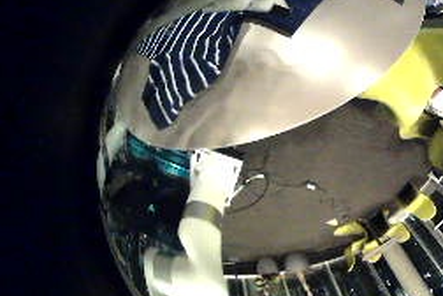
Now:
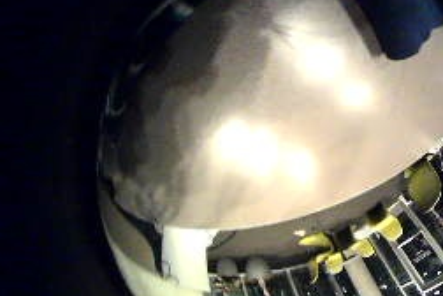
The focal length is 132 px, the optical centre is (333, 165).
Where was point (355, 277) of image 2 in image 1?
[394, 264]
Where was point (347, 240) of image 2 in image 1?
[381, 227]
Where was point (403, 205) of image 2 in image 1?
[435, 183]
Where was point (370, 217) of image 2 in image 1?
[401, 200]
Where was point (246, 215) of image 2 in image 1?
[250, 127]
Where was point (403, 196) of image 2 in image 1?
[432, 173]
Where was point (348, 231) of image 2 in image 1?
[382, 217]
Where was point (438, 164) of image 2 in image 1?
out of view
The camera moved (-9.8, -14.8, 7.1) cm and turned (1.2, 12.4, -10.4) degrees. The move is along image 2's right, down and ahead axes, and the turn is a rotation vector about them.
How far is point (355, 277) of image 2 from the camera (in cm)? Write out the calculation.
Match in image 1: (394, 264)
Lens distortion: too large to triangulate
Depth by eye ≈ 265.3 cm
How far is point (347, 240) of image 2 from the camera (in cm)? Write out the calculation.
Match in image 1: (381, 227)
Lens distortion: too large to triangulate
Depth by eye ≈ 276.3 cm
